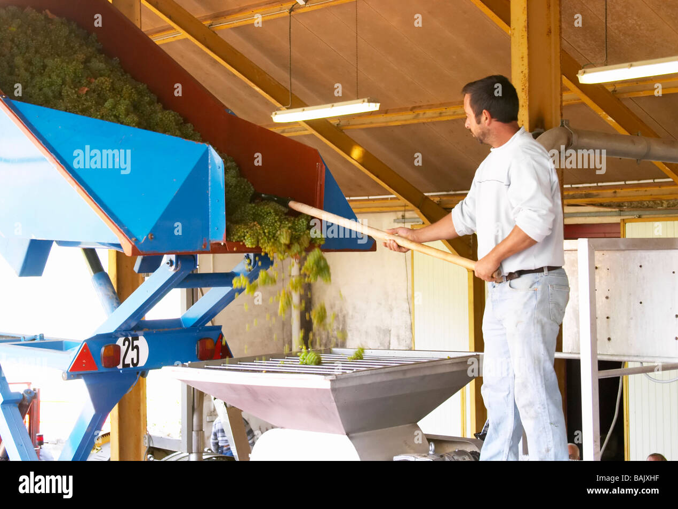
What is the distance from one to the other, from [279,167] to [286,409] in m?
1.82

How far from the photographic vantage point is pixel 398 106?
1027 centimetres

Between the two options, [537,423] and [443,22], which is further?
[443,22]

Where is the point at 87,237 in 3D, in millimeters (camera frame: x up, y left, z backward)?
(73, 1107, -3191)

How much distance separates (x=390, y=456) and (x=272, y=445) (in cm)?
57

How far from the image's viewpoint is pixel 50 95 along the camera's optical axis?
3.72 meters

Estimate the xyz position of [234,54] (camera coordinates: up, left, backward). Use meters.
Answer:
(2.62, 1.36, -9.51)

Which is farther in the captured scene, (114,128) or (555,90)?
(555,90)

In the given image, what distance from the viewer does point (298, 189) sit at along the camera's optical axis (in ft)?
15.1

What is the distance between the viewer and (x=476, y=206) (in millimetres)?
3578

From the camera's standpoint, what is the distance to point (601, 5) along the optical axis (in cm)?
747

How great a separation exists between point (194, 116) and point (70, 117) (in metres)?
1.25

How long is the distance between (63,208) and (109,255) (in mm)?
2632

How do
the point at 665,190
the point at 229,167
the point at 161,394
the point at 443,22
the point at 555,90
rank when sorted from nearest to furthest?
the point at 229,167 → the point at 555,90 → the point at 443,22 → the point at 665,190 → the point at 161,394

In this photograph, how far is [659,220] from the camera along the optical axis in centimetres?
1043

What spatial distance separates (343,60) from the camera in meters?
9.77

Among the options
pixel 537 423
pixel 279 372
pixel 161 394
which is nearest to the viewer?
pixel 537 423

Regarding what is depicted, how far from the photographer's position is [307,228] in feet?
13.3

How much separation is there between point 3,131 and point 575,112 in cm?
737

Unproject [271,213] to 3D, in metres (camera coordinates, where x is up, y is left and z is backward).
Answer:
(0.22, 0.36, -3.91)

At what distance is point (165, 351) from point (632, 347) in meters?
2.50

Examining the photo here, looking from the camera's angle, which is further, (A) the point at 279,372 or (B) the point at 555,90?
(B) the point at 555,90

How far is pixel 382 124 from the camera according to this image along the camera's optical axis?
412 inches
